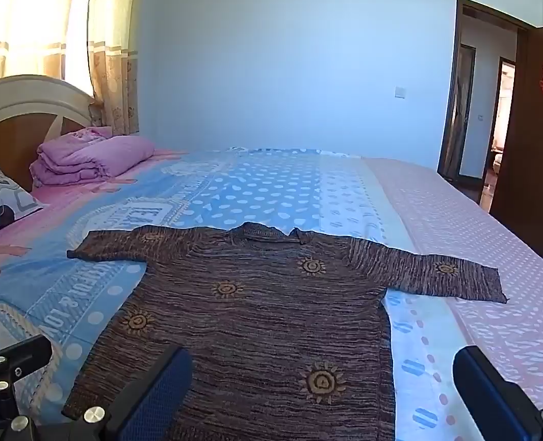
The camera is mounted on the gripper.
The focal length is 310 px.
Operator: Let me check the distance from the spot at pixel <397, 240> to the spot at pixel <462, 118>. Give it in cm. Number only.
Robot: 388.6
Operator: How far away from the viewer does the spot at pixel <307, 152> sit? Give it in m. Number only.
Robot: 1.641
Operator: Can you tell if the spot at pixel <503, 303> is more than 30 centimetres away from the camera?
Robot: yep
